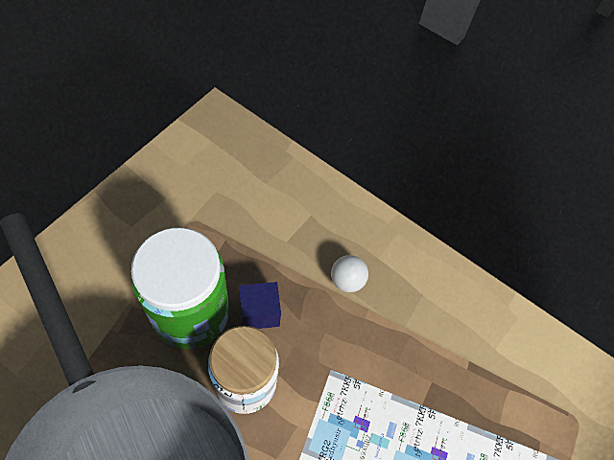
(1) Which one is more distant from the lens: the spot at x=151, y=415 or the spot at x=36, y=430? Use a full sentence.
Solution: For the spot at x=151, y=415 versus the spot at x=36, y=430, the deeper object is the spot at x=151, y=415.
(2) dist the block at x=260, y=305 to the ball at x=349, y=273? Use a full sentence.
Solution: The ball at x=349, y=273 lies at a distance from the block at x=260, y=305 of about 4.2 in.
(3) camera to the spot at x=44, y=391 distance pls
Use a full sentence.
Solution: In camera coordinates, the spot at x=44, y=391 has a depth of 22.1 in.
(4) The jar at x=244, y=369 to the spot at x=36, y=430, how far? Use a full sentence.
Solution: Between the jar at x=244, y=369 and the spot at x=36, y=430, the distance is 7.1 in.
(5) Which is closer to the camera if you compare the jar at x=244, y=369 and the block at x=260, y=305? Use a full sentence.
Solution: Measured from the camera, the closer of the jar at x=244, y=369 and the block at x=260, y=305 is the jar.
(6) distance camera the ball at x=349, y=273
Use a full sentence.
Solution: Looking through the camera, the ball at x=349, y=273 is about 23.9 in away.
(7) what is distance of the spot at x=116, y=225 to the camera
Use a full sentence.
Solution: The distance from the camera to the spot at x=116, y=225 is 25.9 in.
(8) Of the spot at x=128, y=276 and the spot at x=48, y=331, which lies nearer to the camera? Use a full sentence.
Solution: Comparing the spot at x=128, y=276 with the spot at x=48, y=331, the nearer to the camera is the spot at x=48, y=331.
